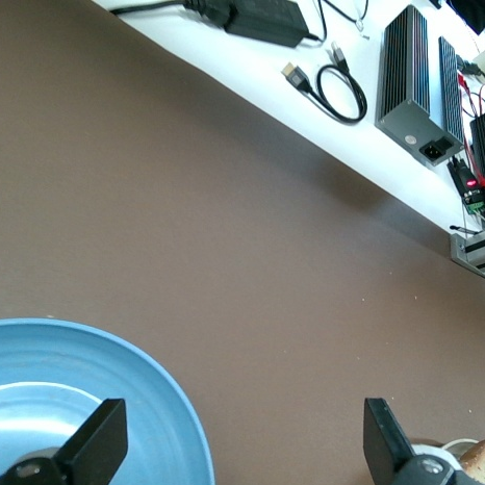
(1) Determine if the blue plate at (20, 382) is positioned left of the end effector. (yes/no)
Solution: Yes
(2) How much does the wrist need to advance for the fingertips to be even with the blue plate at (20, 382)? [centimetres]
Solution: 4.6 centimetres
